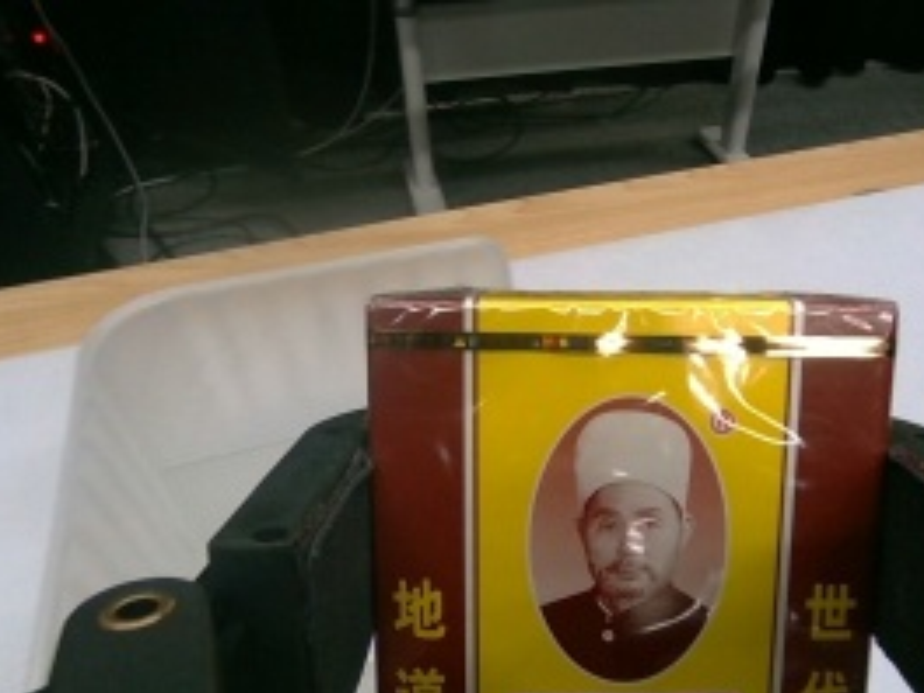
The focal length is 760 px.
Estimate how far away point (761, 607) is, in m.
0.084
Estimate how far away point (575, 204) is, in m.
0.462
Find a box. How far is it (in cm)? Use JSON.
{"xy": [631, 439], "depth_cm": 8.3}
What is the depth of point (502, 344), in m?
0.083
